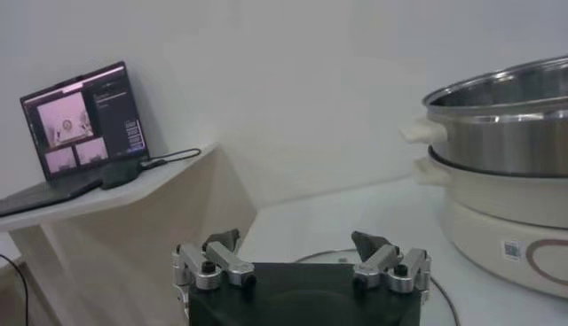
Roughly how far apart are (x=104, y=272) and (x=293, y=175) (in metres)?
0.755

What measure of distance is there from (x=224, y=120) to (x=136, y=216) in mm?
428

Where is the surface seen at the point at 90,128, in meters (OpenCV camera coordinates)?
(-0.521, -0.094, 0.771)

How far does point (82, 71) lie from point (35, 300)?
2.779ft

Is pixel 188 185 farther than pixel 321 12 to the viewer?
Yes

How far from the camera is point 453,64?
2.089 feet

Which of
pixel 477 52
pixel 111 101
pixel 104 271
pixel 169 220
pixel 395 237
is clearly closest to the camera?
pixel 395 237

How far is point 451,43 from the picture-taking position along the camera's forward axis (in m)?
0.626

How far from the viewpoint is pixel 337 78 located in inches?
26.85

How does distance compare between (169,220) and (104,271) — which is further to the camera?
(104,271)

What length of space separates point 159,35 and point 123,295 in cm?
86.0

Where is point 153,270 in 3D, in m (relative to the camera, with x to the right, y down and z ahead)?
(-0.431, 0.346, 0.944)

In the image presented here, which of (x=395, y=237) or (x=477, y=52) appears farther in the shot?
(x=477, y=52)

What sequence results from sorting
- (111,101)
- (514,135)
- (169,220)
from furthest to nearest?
(169,220), (111,101), (514,135)

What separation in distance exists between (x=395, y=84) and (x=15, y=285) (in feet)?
4.462

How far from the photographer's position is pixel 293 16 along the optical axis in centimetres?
65.8

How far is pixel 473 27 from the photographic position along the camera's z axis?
2.003ft

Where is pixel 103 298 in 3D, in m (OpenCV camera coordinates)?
(-0.646, 0.475, 1.025)

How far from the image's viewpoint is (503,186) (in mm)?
307

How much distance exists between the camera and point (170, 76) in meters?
0.741

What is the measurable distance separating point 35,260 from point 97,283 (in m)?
0.258

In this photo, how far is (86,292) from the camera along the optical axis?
1029 mm

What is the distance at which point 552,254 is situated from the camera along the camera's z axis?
29.6 cm
